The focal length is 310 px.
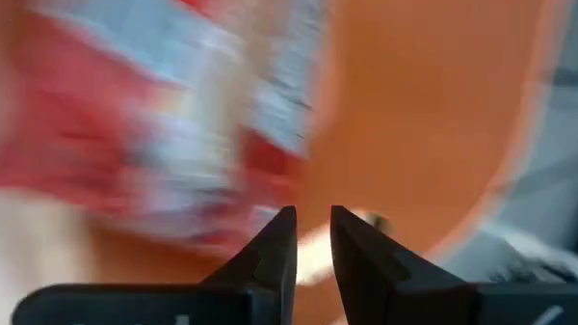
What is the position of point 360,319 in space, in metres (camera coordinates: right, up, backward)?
(0.017, -0.038, -0.076)

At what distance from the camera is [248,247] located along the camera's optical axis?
7.3cm

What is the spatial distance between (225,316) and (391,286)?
0.036m

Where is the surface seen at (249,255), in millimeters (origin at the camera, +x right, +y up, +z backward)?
(-9, -20, -69)

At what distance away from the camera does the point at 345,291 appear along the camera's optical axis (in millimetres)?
87

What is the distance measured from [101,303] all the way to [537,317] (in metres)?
0.050

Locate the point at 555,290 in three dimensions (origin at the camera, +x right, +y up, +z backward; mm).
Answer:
(31, -15, -36)

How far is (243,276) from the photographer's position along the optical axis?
0.197 ft

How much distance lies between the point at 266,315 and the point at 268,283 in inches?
0.69

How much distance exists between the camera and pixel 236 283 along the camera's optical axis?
5.7cm

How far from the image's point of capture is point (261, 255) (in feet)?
0.227

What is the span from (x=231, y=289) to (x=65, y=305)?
0.062 feet

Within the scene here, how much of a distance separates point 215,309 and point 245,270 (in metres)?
0.028

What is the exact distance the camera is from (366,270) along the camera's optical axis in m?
0.071

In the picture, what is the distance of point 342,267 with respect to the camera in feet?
0.291

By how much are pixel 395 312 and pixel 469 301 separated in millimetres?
23

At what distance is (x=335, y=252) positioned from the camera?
3.74 inches

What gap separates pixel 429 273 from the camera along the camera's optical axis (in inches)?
2.44
